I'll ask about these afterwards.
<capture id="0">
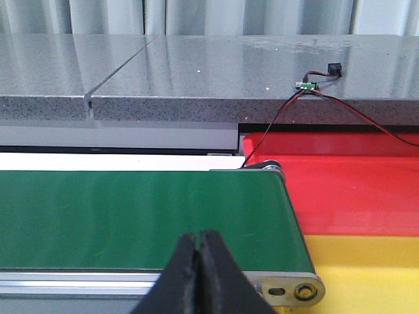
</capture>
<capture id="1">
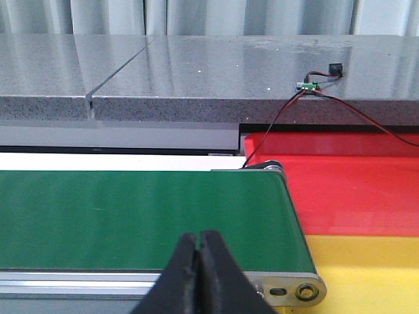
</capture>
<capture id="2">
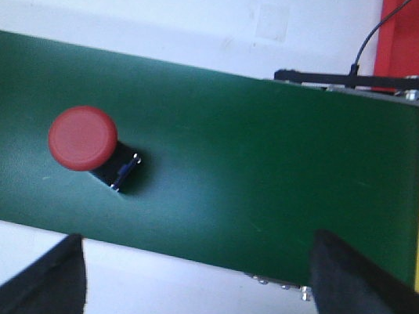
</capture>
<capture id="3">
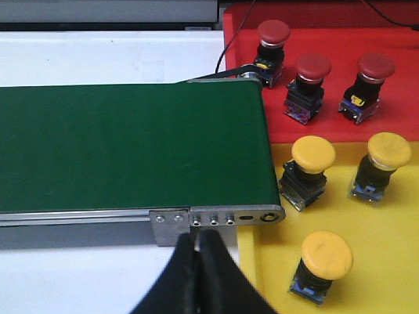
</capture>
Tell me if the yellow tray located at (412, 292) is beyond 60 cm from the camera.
Nope

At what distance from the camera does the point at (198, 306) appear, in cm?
9.1 cm

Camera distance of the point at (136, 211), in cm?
31.8 cm

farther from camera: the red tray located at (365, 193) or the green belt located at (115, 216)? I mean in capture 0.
The red tray

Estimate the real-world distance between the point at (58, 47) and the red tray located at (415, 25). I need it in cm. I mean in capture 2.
33.9 cm

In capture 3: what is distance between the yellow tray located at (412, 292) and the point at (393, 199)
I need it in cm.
9.6 cm

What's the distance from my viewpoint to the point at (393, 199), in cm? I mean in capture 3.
40.4 cm

